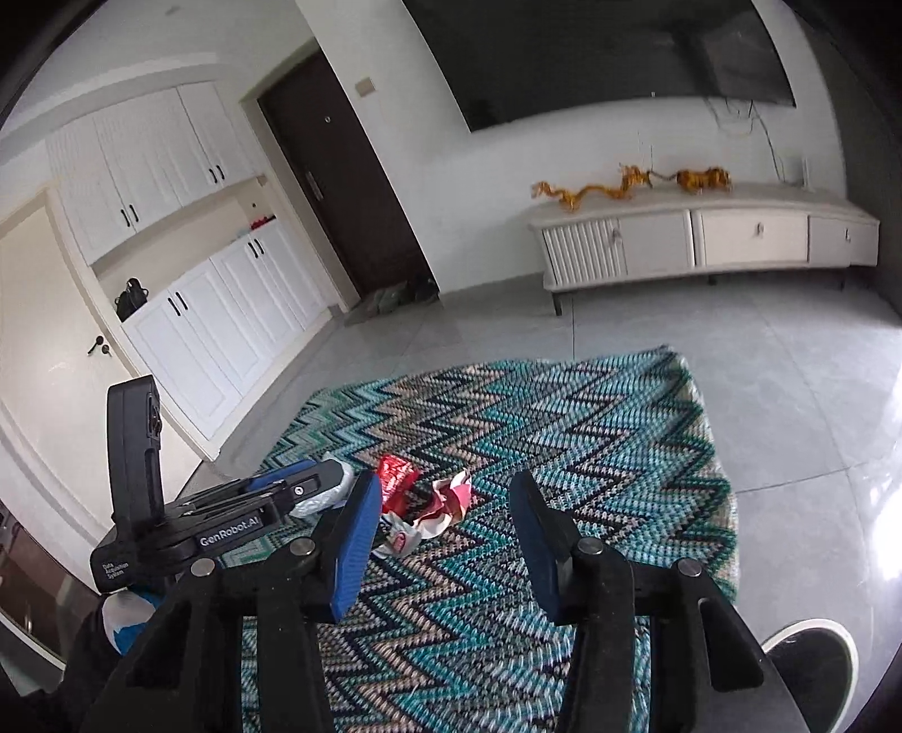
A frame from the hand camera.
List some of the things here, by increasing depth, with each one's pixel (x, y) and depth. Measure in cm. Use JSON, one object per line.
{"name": "teal zigzag woven blanket", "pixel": [451, 635], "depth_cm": 20.7}
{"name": "red crumpled wrapper", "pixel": [396, 475], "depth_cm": 32.7}
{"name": "white cabinet", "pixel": [659, 244], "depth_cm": 101.2}
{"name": "white door", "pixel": [159, 331], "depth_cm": 136.8}
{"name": "white door", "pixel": [202, 296], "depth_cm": 161.1}
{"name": "dark brown door", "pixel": [312, 118], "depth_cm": 172.3}
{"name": "white door", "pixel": [240, 265], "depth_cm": 184.6}
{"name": "white door", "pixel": [281, 259], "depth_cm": 214.5}

